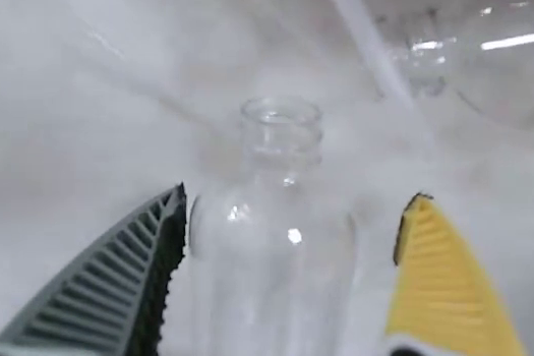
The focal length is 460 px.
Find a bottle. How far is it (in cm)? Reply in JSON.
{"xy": [271, 252], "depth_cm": 12.9}
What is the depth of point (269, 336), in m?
0.139
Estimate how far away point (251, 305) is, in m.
0.135
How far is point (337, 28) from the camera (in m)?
0.122
